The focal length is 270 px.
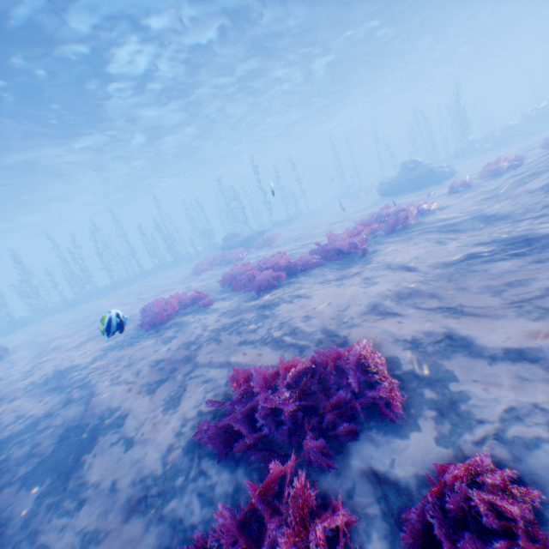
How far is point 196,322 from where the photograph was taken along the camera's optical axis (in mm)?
7996

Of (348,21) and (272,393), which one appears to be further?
(348,21)

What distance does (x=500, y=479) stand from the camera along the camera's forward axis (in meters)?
2.02

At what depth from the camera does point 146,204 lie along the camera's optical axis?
6244cm

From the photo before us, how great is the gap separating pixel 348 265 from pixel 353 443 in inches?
223

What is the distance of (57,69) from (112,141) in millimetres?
11119

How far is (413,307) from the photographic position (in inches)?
179

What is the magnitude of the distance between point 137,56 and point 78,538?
20.5 m

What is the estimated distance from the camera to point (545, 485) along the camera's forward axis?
2.04 m

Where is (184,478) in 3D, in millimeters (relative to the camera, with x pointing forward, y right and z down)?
(3424, -1129, 2541)

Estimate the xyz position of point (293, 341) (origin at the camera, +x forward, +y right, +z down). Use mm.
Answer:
(4926, 346, 1208)

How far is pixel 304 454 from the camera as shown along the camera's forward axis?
283 cm

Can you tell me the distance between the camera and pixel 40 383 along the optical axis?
25.2ft

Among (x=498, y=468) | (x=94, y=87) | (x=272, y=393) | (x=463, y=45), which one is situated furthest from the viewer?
(x=463, y=45)

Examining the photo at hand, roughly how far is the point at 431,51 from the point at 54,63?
37572 millimetres

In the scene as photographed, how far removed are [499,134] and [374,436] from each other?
119 feet

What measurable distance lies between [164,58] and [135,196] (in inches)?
1543

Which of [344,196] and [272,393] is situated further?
[344,196]

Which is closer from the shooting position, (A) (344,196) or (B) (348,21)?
(B) (348,21)

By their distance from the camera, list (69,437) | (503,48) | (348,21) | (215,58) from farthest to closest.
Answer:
(503,48) > (348,21) > (215,58) > (69,437)

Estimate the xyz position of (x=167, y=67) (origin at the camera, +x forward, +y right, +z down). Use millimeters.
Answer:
(17438, -6784, -13160)

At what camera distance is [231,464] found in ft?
10.9

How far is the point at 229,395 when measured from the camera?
4297 mm
